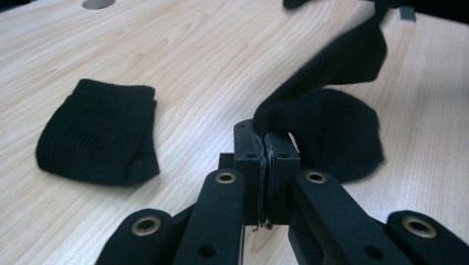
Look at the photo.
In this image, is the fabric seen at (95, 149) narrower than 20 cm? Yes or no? yes
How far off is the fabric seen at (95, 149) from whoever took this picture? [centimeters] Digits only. 18.2
